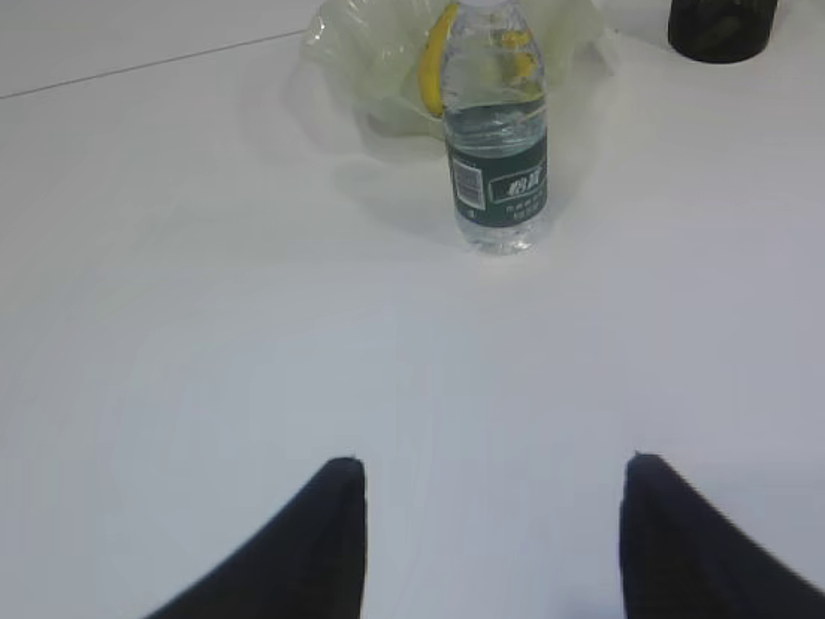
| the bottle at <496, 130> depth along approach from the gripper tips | 0.307 metres |
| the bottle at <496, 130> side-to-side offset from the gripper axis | right by 0.005 metres |
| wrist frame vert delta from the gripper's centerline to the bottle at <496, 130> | up by 0.024 metres |
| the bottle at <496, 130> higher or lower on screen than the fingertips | higher |
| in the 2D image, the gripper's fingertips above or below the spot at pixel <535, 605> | above |
